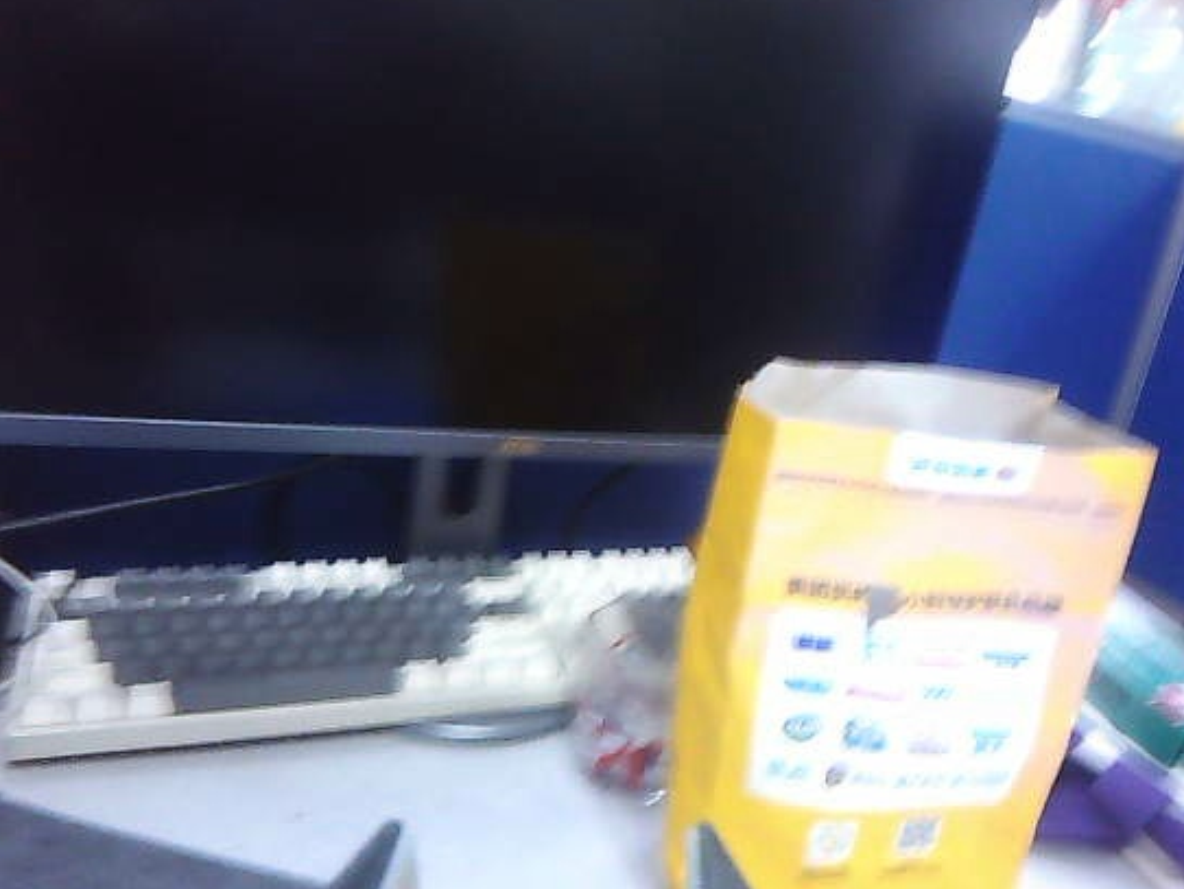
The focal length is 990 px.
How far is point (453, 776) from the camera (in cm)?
56.0
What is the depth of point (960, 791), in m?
0.423
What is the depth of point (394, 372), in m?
0.552
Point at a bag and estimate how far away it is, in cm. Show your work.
Location: (901, 680)
Endpoints: (681, 625), (1070, 729)
Apparent size = √((1070 - 681)² + (729 - 625)²) = 403 px
Real size ≈ 16.9 cm
Depth = focal length × real size / apparent size = 990 × 16.9 / 403 = 41.5 cm
